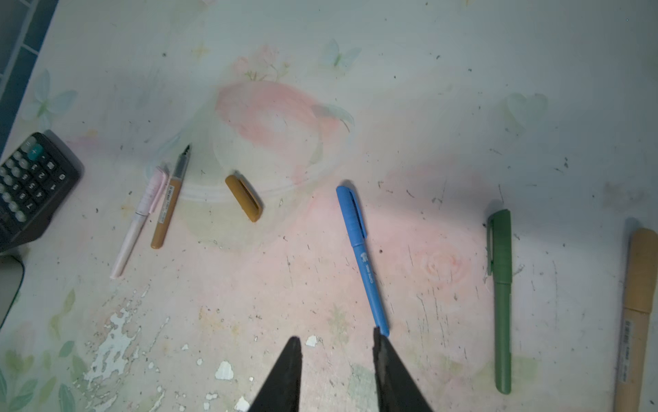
Sweeping your gaze from the left side of the picture, which of the green pen @ column 499, row 224 or the blue pen @ column 350, row 209 would you notice earlier?
the blue pen
When passing the green pen @ column 499, row 224 over to the gold pen @ column 181, row 165, does the object travel rightward in the photo?
no
Would shoving the gold pen @ column 181, row 165 rightward bring it closer to the middle of the picture?
yes
Which way would a fan aimed from the blue pen @ column 350, row 209 at the pale pink pen @ column 145, row 209 push the air, right or left as seen by the camera?
left
